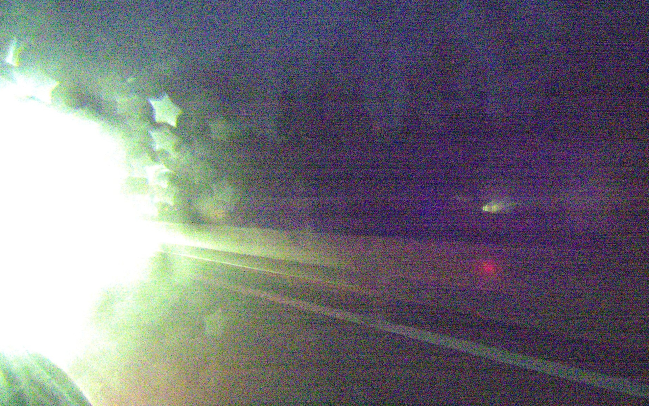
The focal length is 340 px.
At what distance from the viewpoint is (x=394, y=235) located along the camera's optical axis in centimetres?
621

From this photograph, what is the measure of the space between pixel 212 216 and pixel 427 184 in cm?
2860

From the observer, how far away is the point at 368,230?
21.2ft

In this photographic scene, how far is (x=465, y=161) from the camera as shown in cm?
3240

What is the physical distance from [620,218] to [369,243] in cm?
346

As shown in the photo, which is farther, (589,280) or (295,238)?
(295,238)

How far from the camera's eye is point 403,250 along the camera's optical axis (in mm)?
5272

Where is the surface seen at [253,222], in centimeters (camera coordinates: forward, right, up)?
(890, -176, -53)

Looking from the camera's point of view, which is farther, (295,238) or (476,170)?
(476,170)

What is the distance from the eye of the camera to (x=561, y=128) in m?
27.7

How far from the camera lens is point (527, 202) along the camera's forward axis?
18.9 ft

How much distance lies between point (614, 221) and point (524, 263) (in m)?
1.58

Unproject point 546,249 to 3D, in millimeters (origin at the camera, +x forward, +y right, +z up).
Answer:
(4076, 2742, -563)

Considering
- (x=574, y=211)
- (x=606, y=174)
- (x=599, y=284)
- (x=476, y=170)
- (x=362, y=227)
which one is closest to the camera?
(x=599, y=284)

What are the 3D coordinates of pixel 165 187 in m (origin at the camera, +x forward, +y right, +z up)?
(69.53, -31.85, 2.80)

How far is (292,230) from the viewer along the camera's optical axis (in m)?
7.03

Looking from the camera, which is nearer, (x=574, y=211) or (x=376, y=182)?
(x=574, y=211)

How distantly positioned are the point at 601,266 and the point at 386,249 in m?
2.65

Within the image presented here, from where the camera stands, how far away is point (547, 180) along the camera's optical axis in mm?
29333

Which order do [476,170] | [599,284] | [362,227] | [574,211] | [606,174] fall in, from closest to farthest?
[599,284] → [574,211] → [362,227] → [606,174] → [476,170]

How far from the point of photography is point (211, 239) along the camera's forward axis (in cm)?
878

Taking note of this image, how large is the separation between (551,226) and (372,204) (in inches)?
134

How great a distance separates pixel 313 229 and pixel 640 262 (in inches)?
188
